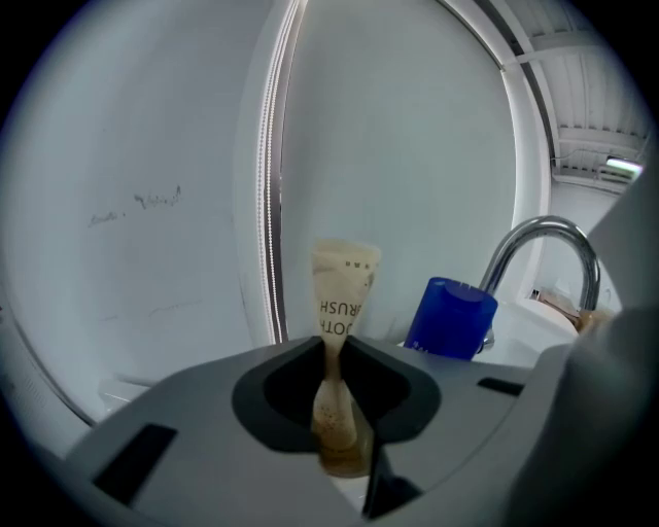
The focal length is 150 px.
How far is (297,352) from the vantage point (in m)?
0.080

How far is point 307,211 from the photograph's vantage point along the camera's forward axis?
0.239 m

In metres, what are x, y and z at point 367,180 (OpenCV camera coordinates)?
(0.065, -0.148, 0.254)

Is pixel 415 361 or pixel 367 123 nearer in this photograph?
pixel 415 361

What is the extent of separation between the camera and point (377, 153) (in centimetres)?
24.3

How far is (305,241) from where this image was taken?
0.253 metres

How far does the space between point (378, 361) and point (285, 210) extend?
8.92 inches

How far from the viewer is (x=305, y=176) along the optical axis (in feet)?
0.724

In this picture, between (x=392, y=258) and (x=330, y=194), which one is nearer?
(x=330, y=194)

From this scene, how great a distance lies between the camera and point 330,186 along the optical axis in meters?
0.238

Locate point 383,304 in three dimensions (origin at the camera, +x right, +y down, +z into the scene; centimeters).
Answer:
(12.6, 9.7, 35.1)

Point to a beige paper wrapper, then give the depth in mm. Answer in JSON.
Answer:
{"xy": [345, 300], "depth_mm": 100}

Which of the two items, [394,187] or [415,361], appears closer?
[415,361]

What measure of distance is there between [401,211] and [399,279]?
155 mm

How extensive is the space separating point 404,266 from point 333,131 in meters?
0.308

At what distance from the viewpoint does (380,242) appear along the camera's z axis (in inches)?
11.88

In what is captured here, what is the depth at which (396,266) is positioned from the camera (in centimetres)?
33.4

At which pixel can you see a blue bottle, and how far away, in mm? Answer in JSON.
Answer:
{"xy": [450, 318], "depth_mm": 85}
